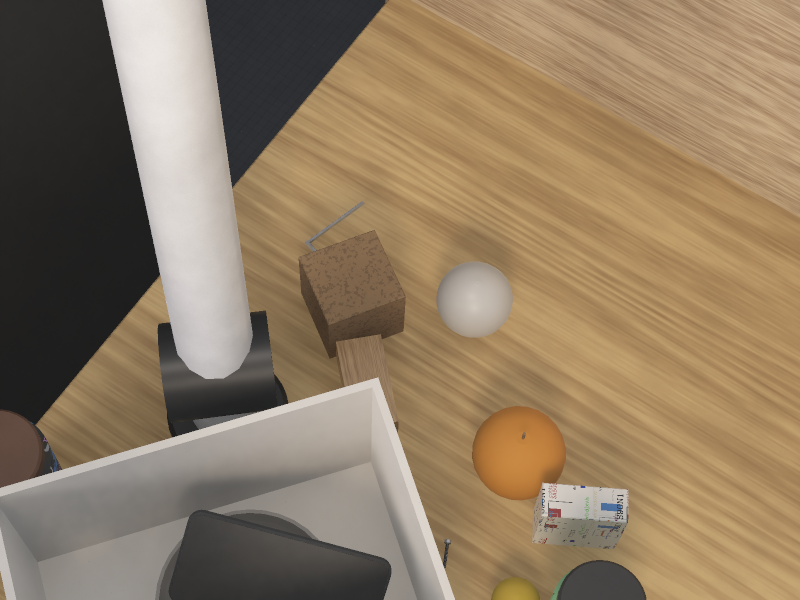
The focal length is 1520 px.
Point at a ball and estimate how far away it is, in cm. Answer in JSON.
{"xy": [474, 299], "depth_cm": 129.4}
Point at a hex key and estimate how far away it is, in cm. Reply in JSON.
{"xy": [331, 225], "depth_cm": 138.9}
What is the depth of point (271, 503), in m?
1.27
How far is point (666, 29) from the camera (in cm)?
130.7
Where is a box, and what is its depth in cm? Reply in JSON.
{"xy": [580, 515], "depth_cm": 120.1}
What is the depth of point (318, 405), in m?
1.14
